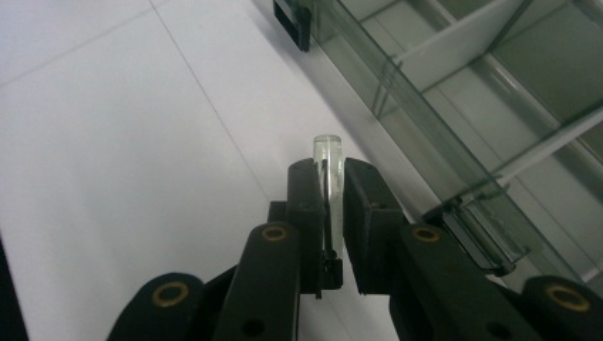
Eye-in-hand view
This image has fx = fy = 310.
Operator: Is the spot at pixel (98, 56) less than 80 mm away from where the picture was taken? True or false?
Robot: False.
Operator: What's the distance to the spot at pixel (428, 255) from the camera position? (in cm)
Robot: 6.2 cm.
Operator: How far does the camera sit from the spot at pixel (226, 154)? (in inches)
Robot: 5.5 in.
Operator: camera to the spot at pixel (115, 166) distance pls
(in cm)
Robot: 14.1 cm.
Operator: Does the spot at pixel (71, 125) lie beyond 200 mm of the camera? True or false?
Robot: False.
